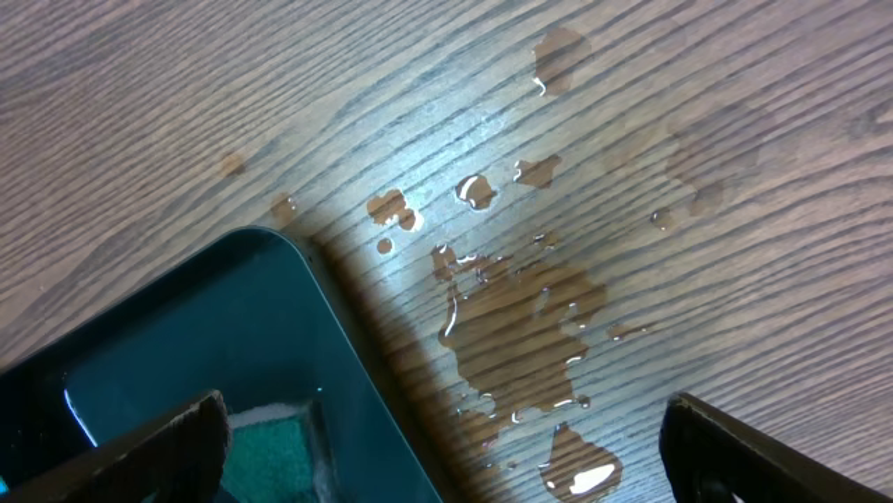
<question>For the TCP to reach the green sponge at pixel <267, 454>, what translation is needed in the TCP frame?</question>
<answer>The move is 3.2 inches left, 4.0 inches down and 3.0 inches forward.</answer>
